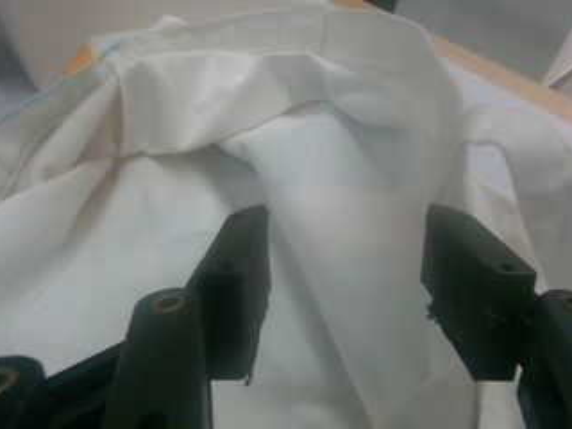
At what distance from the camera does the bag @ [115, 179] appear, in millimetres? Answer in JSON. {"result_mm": 240}
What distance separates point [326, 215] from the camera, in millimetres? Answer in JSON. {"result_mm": 194}
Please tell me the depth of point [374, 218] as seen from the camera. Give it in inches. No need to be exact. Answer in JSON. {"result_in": 8}
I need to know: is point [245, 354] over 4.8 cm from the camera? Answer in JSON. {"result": true}
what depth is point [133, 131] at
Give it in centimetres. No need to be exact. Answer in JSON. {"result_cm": 23}
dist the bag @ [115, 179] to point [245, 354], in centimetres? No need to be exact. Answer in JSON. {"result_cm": 19}
